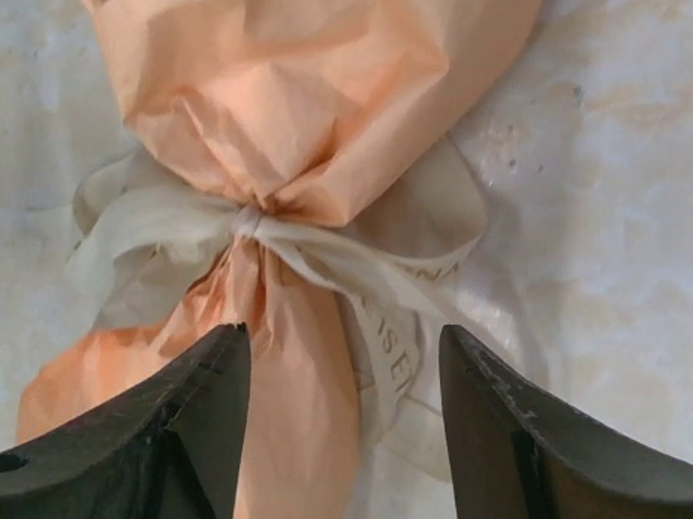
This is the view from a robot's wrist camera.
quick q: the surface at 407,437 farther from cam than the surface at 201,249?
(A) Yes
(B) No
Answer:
(A) Yes
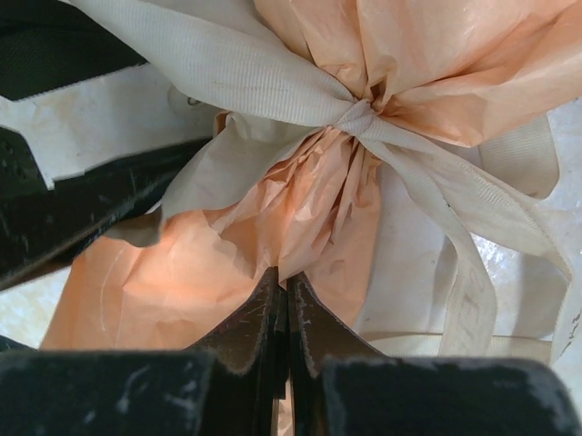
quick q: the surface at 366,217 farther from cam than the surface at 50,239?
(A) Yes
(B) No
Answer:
(A) Yes
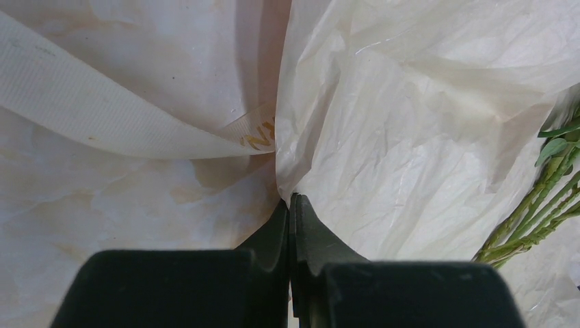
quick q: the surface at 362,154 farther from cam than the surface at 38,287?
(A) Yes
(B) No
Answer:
(A) Yes
